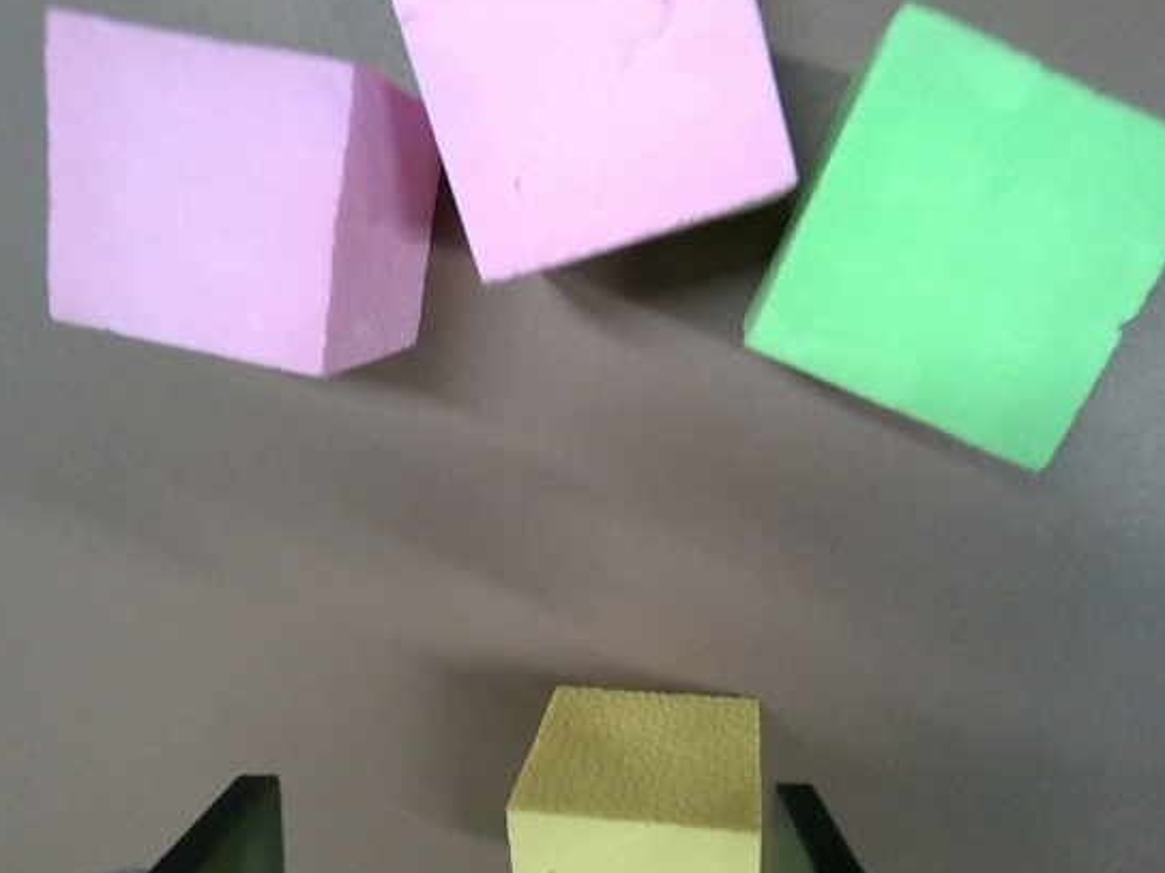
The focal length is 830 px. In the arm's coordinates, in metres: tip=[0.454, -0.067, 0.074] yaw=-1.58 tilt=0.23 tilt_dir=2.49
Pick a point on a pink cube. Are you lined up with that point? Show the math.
Pink cube: pixel (603, 116)
Going straight down, the gripper lands at: (583, 647)
Error right in the image: about 0.015 m
Error up in the image: about 0.132 m
Image right, in the arm's axes = (cos(yaw), sin(yaw)) = (cos(-1.58), sin(-1.58)) = (-0.009, -1.000)
Image up, in the arm's axes = (-sin(yaw), cos(yaw)) = (1.000, -0.009)
Move = error right * image right + error up * image up = 0.015 * (-0.009, -1.000) + 0.132 * (1.000, -0.009) = (0.132, -0.016) m
New position = tip + move = (0.454, -0.067) + (0.132, -0.016) = (0.586, -0.083) m
Distance to move = sqrt(0.132^2 + (-0.016)^2) = 0.133 m
Lined up (within 0.02 m)? 0.133 >= 0.02, so no
